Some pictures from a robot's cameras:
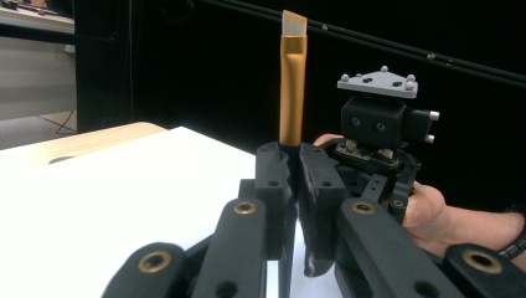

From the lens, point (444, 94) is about 0.978 meters away.
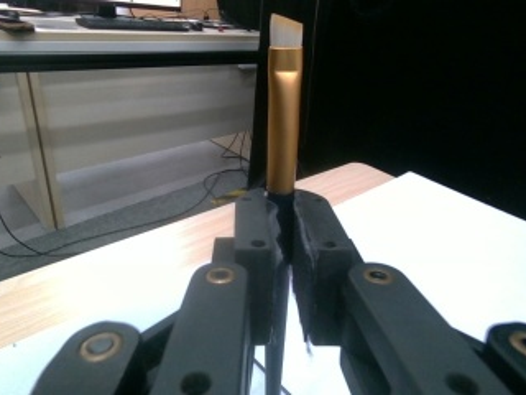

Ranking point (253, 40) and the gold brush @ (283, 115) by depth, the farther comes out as point (253, 40).
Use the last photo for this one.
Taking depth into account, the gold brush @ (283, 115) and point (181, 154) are 1.981 meters apart.
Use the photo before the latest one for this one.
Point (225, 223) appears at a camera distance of 0.063 meters.
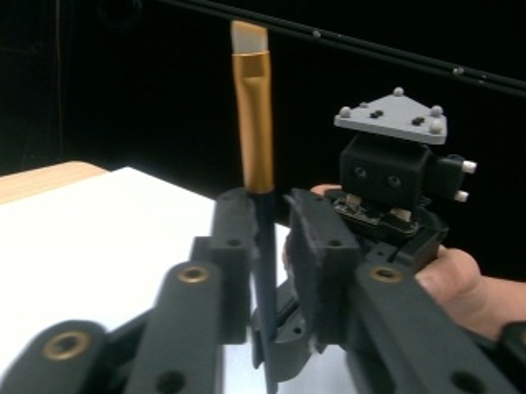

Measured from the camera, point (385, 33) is 1.035 meters away.
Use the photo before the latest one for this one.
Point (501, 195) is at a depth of 1.147 meters.
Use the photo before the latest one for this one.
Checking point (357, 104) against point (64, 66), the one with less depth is point (64, 66).
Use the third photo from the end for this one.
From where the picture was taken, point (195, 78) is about 1.364 meters away.
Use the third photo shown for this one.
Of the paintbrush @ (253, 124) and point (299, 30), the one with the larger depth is point (299, 30).
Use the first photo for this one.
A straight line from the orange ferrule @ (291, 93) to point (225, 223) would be 0.052 meters long.
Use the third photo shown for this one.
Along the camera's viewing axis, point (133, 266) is 0.351 meters out.
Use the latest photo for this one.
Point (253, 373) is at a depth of 0.275 meters.
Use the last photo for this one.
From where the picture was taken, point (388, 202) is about 0.201 meters away.
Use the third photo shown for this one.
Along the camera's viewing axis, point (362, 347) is 0.070 meters out.
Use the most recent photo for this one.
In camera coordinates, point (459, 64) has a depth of 1.001 meters.
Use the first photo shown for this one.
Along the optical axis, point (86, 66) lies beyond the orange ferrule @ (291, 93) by 1.075 meters.
